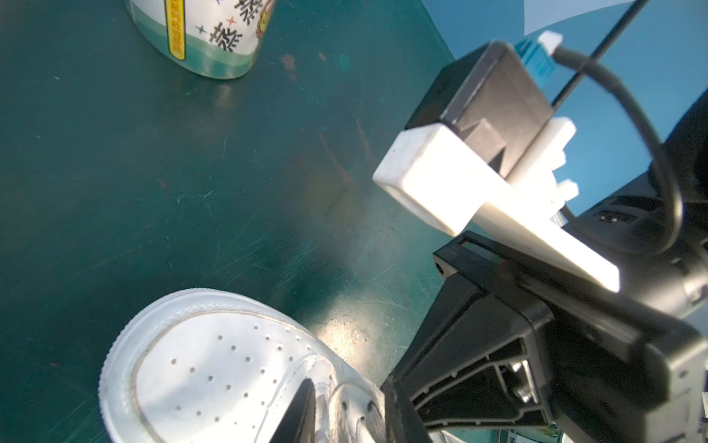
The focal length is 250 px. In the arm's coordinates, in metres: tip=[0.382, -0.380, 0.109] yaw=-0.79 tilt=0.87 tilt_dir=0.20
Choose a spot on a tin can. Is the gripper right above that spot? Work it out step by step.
Tin can: at (207, 34)
Going straight down, the gripper lands at: (306, 370)
Offset right in the picture ≈ -0.061 m
Offset up in the picture ≈ 0.169 m
Picture right, in the arm's axes = (cos(yaw), sin(yaw)) = (cos(-0.79), sin(-0.79)) = (0.704, -0.710)
Picture up, in the arm's axes = (-sin(yaw), cos(yaw)) = (0.710, 0.704)
Move = offset right · picture right + offset up · picture up = -0.061 · (0.704, -0.710) + 0.169 · (0.710, 0.704) = (0.077, 0.162) m
Goal = tip + move = (0.382, -0.380) + (0.077, 0.162) = (0.459, -0.218) m
Length of the move = √(0.077² + 0.162²) = 0.179 m
Lined up (within 0.02 m)? 0.179 ≥ 0.02, so no
